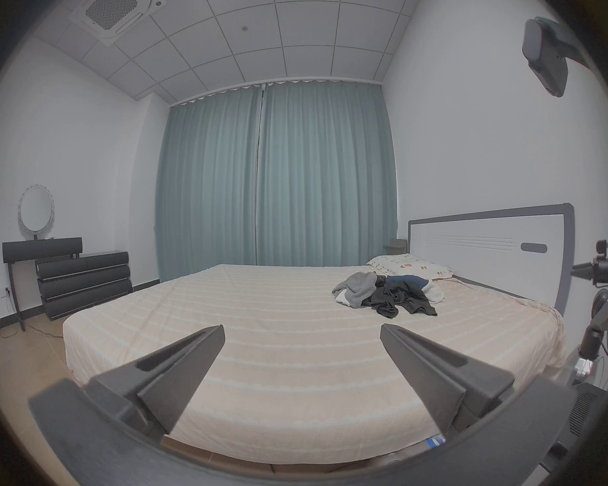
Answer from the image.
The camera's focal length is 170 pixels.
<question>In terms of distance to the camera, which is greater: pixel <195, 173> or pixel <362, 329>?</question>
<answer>Pixel <195, 173>.</answer>
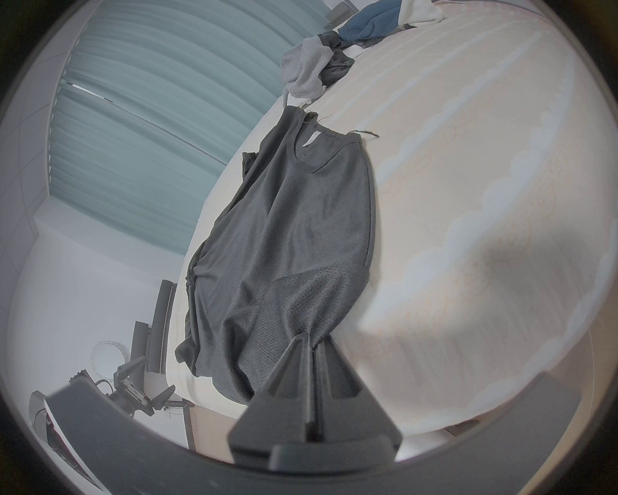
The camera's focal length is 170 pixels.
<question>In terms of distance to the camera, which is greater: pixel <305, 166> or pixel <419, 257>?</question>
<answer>Pixel <305, 166>.</answer>
